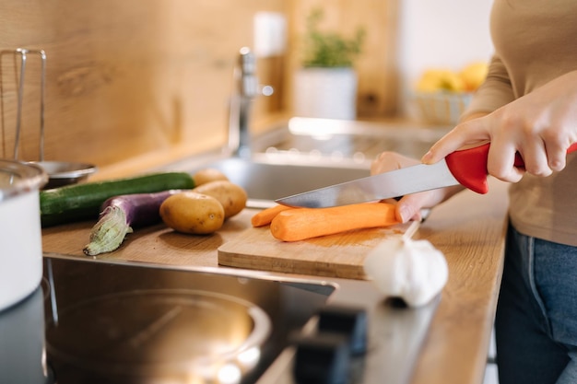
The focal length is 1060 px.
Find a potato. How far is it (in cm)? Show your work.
Pixel: (192, 213)
Endpoints: (159, 209), (223, 217)
Span in pixels = √((223 - 159)² + (217 - 209)²) = 64 px
Physical span ≈ 7.7 cm
Distance from the camera = focal length × physical span / span in pixels = 1060 × 7.7 / 64 = 127.5 cm
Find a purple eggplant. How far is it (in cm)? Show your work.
Pixel: (123, 219)
Endpoints: (82, 250), (182, 190)
Span in pixels = √((182 - 82)² + (250 - 190)²) = 117 px
Physical span ≈ 13.5 cm
Distance from the camera = focal length × physical span / span in pixels = 1060 × 13.5 / 117 = 122.3 cm
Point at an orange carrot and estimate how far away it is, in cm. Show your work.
Pixel: (331, 220)
Endpoints: (270, 227), (394, 212)
Span in pixels = √((394 - 270)² + (227 - 212)²) = 125 px
Physical span ≈ 14.5 cm
Distance from the camera = focal length × physical span / span in pixels = 1060 × 14.5 / 125 = 123.0 cm
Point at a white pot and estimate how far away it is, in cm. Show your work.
Pixel: (325, 93)
Endpoints: (294, 91), (356, 95)
Span in pixels = √((356 - 294)² + (95 - 91)²) = 62 px
Physical span ≈ 14.1 cm
Distance from the camera = focal length × physical span / span in pixels = 1060 × 14.1 / 62 = 241.1 cm
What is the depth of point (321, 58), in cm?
240.8
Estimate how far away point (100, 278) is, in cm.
112.3
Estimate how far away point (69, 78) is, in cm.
152.5
